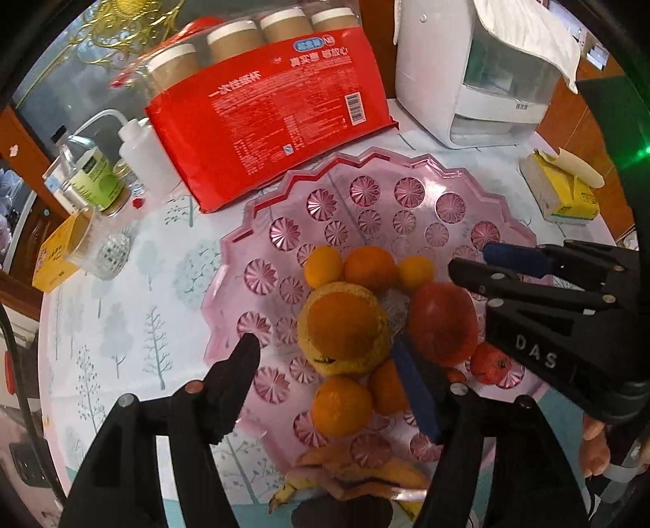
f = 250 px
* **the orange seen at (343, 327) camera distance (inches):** 6.1
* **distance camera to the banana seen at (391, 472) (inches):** 4.7
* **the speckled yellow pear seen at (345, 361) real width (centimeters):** 6.2
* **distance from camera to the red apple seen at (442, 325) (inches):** 5.9
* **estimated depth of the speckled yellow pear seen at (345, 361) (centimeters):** 15.0
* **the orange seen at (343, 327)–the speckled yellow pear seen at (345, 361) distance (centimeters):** 2.2
